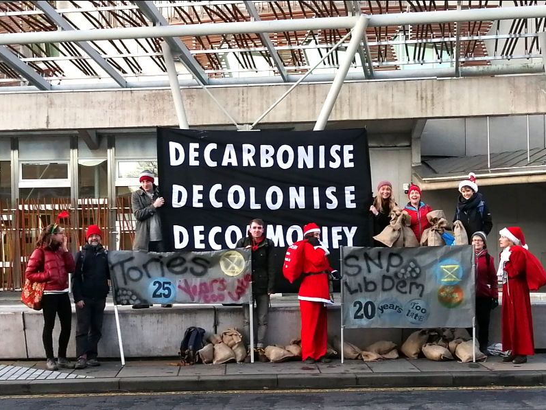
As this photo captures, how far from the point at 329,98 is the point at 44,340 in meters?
5.89

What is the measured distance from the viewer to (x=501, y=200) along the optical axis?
796 inches

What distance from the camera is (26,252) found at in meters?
17.8

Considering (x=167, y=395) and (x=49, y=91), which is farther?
(x=49, y=91)

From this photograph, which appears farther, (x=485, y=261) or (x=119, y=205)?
(x=119, y=205)

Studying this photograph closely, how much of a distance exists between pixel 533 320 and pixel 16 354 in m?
6.95

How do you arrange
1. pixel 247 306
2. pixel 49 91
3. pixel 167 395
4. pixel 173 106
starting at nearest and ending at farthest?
pixel 167 395, pixel 247 306, pixel 49 91, pixel 173 106

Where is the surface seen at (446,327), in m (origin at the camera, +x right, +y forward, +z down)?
(2.21, 9.24, 1.55)

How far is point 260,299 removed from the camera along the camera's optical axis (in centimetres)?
955

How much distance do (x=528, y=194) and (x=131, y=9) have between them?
12415mm

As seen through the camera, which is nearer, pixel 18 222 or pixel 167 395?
pixel 167 395

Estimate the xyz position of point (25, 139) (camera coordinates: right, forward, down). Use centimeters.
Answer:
(-695, 2044, -183)

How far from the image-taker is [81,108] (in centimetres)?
1847

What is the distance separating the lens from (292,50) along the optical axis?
1531cm

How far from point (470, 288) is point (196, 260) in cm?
355

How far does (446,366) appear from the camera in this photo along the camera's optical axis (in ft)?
29.3

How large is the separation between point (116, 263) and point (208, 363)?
178 centimetres

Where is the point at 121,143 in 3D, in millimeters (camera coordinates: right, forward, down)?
(-4248, 20422, -1715)

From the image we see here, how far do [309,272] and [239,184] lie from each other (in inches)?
72.0

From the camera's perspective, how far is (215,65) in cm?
1714

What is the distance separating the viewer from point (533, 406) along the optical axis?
731cm

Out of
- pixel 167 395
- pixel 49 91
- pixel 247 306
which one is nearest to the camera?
pixel 167 395

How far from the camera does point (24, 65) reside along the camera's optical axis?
45.7 feet
